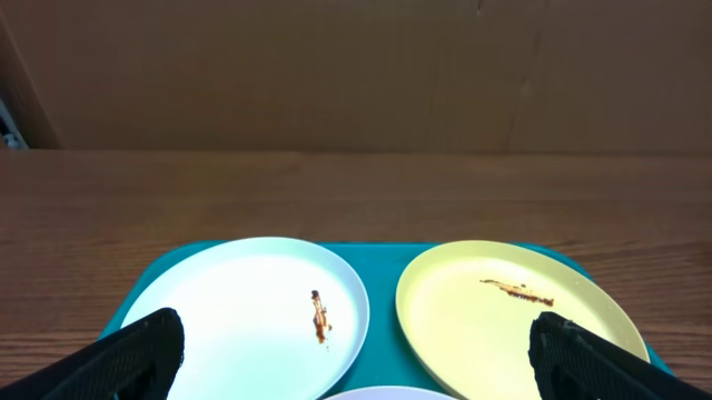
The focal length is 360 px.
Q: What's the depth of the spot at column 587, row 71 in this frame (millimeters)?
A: 549 mm
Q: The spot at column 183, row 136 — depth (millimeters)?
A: 594 mm
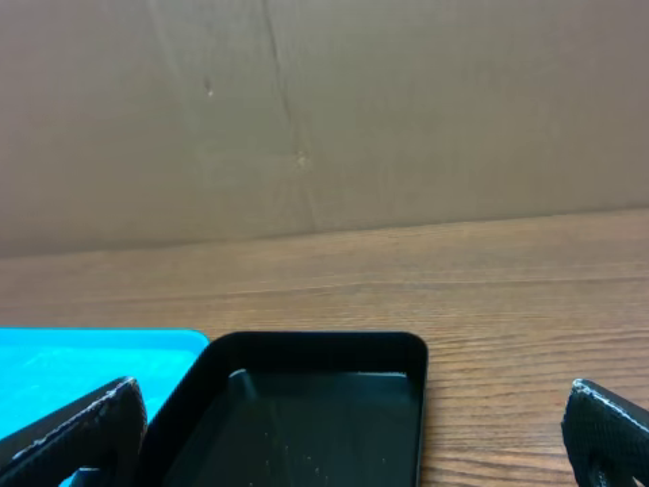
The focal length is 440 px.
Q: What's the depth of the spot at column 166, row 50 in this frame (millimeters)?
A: 573 mm
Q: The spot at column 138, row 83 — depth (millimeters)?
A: 603 mm
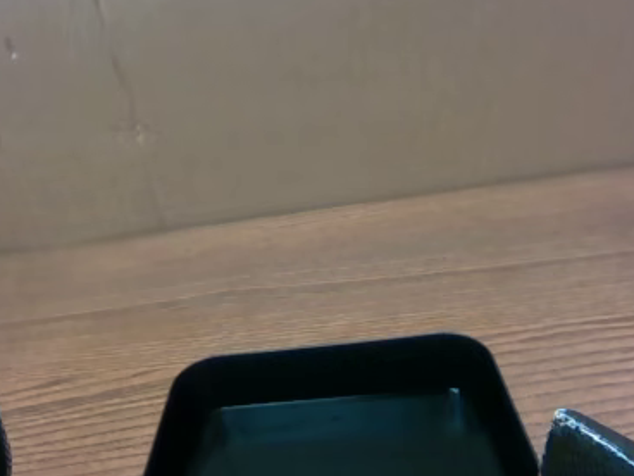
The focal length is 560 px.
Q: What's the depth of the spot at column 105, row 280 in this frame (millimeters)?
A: 551 mm
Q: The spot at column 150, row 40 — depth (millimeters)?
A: 528 mm
